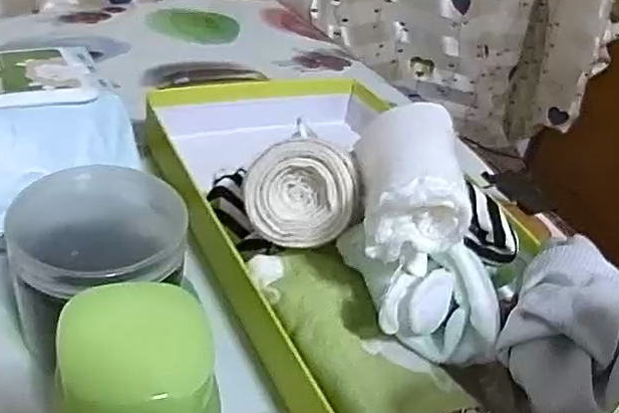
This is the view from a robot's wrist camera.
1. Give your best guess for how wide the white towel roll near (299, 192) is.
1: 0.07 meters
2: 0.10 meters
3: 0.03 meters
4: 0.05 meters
4
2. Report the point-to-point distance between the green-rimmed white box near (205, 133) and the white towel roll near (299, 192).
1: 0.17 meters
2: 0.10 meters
1
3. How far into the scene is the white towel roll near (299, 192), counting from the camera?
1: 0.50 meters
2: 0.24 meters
2
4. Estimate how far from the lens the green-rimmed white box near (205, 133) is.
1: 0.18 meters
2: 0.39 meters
2
